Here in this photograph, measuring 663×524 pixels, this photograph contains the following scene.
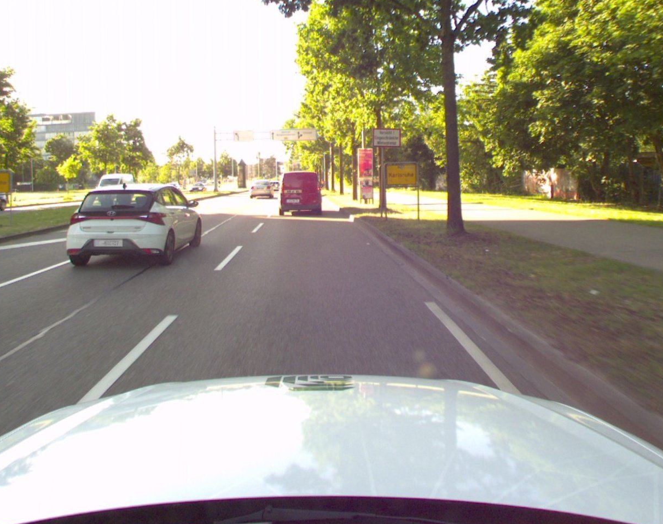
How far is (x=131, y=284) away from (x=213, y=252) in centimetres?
316

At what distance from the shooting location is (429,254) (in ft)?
30.1

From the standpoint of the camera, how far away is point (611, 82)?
736 inches

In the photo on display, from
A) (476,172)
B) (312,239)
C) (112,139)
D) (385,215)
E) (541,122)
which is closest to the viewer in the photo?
(312,239)

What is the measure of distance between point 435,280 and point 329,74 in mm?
15959

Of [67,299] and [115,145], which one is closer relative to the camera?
[67,299]

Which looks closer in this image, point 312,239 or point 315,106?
point 312,239

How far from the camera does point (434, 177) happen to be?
53877mm

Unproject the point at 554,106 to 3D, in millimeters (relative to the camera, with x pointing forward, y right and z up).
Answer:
(19823, 8338, 5814)

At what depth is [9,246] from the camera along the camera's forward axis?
1188cm

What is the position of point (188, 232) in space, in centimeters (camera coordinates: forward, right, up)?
(1089, -299, 62)

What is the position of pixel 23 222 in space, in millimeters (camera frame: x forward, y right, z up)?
(16439, -9878, 1237)

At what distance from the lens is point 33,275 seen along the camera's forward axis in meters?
8.28

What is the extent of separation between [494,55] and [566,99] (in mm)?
7500

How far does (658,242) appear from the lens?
32.1ft

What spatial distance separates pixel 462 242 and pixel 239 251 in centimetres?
446

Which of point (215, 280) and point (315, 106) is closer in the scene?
point (215, 280)

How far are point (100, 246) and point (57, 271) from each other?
1.02m

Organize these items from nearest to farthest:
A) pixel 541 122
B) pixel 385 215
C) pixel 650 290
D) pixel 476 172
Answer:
pixel 650 290
pixel 385 215
pixel 541 122
pixel 476 172

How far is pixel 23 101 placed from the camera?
3886cm

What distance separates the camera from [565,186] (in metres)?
33.7

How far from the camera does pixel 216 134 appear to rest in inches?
2125

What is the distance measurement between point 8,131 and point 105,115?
85.6 ft
